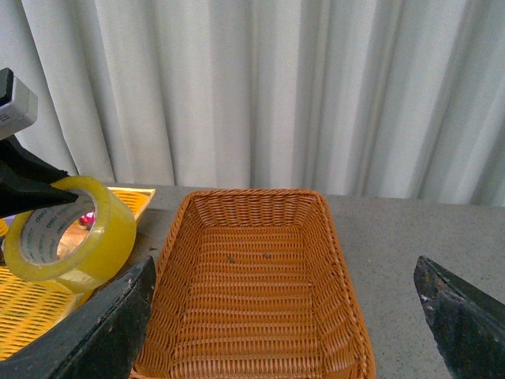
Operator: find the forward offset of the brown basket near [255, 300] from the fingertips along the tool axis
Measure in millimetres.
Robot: 214 mm.
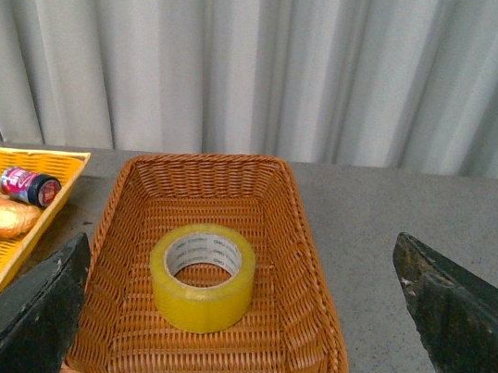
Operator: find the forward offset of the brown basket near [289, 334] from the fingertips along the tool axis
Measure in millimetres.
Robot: 149 mm.
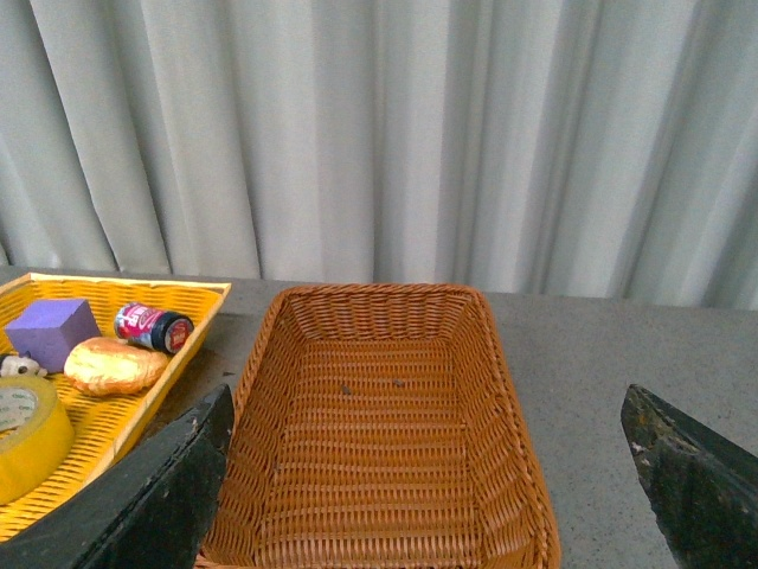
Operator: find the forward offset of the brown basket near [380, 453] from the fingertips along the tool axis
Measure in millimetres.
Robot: 211 mm.
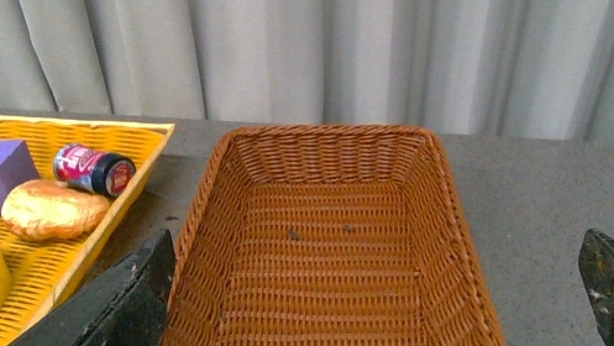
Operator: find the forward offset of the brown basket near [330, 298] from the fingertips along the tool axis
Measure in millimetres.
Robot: 214 mm.
